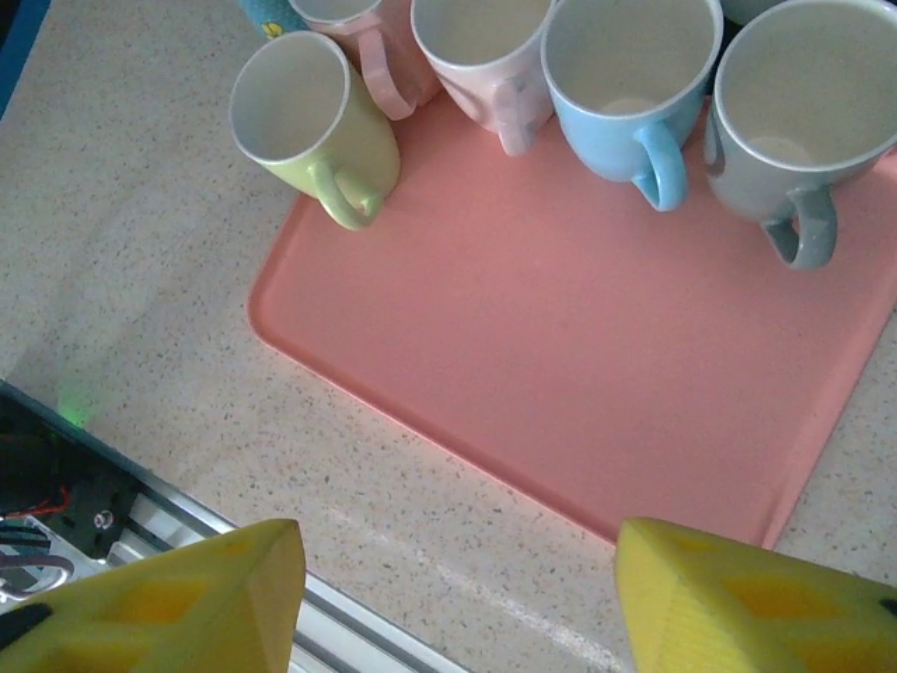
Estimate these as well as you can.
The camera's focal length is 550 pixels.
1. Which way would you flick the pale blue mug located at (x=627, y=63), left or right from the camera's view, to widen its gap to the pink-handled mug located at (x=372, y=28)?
right
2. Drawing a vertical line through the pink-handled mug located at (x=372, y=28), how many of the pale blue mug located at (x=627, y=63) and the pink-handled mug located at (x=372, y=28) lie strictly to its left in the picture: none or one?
none
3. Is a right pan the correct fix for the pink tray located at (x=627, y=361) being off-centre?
yes
